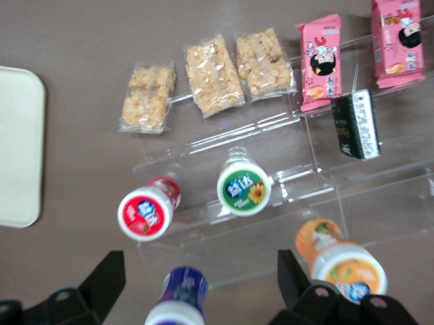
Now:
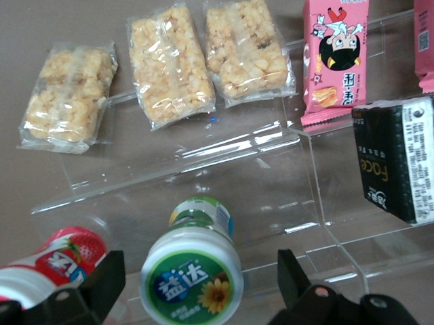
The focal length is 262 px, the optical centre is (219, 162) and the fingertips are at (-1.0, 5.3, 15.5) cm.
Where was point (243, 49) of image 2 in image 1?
[261, 64]
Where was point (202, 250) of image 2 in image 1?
[250, 168]
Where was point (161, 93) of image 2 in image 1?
[209, 94]
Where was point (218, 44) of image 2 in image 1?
[245, 61]
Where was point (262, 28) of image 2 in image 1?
[273, 50]
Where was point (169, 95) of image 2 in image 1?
[215, 94]
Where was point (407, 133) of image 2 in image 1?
[356, 108]
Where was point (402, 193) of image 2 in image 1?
[356, 142]
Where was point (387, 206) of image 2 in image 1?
[351, 153]
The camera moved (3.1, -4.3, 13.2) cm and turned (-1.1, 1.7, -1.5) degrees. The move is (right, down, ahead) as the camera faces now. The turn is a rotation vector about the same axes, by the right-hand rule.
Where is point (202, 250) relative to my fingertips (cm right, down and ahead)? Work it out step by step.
Same point in image 1: (250, 168)
Lens distortion: small
With the camera's turn undone = (250, 168) rotated by (1.1, -1.7, 1.5) degrees = (242, 164)
Disparity in y = 164 - 250 = -86 px
Pixels from centre = 164 - 162 = 2 px
Depth = (focal length * move down - pixels from centre * move ahead) / disparity = (262 * (-4.3) - 2 * 13.2) / (-86) = (-1126.6 - 26.4) / (-86) = -1153 / (-86) = 13.4 cm
Right of the camera = (x - centre x) * depth / focal length = (202 - 219) * 13.4 / 262 = -0.9 cm
Down from the camera = (y - centre y) * depth / focal length = (250 - 162) * 13.4 / 262 = 4.5 cm
From the fingertips = (right, down, depth) - fingertips = (-0.9, 4.5, 13.4) - (-1.0, 5.3, 15.5) = (0.1, -0.8, -2.1) cm
Between the fingers? maybe
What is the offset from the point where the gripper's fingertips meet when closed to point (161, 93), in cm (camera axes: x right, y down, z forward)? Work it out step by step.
Same point in image 1: (209, 94)
Lens distortion: small
With the camera's turn undone = (209, 94) rotated by (1.1, -1.7, 1.5) degrees = (203, 88)
Disparity in x = 203 - 161 = 42 px
Pixels from centre = 203 - 219 = -16 px
Depth = (focal length * move right - pixels from centre * move ahead) / disparity = (262 * 3.1 - (-16) * 13.2) / 42 = (812.2 - (-211.2)) / 42 = 1023.4 / 42 = 24.4 cm
Right of the camera ~ -5.5 cm
Down from the camera ~ -6.5 cm
From the fingertips = (right, down, depth) - fingertips = (-5.5, -6.5, 24.4) - (-1.0, 5.3, 15.5) = (-4.5, -11.8, 8.9) cm
Between the fingers? no
